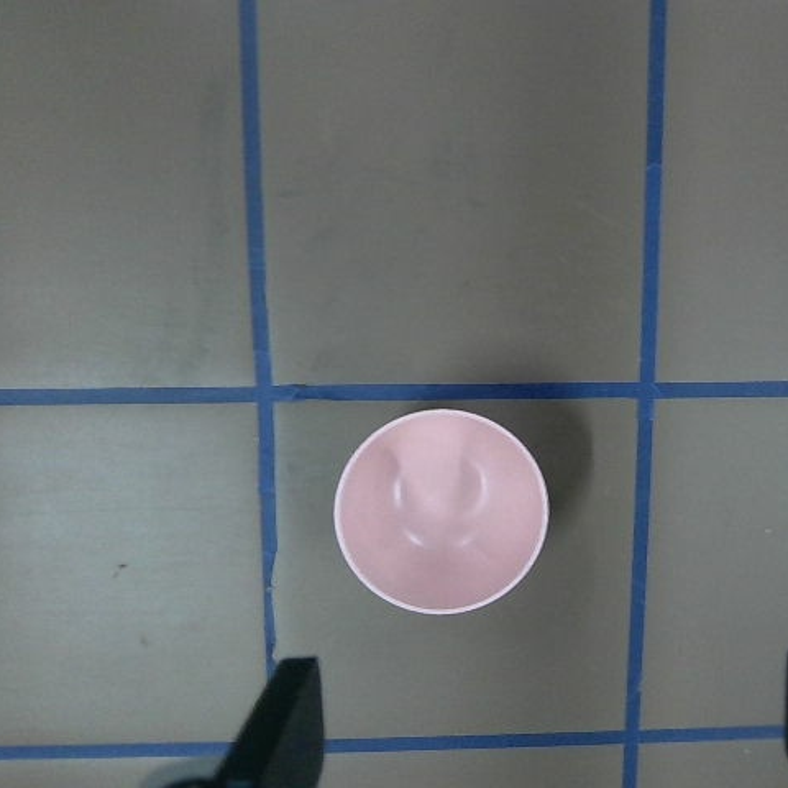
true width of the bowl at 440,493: 4.7 in
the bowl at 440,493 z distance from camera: 18.8 in
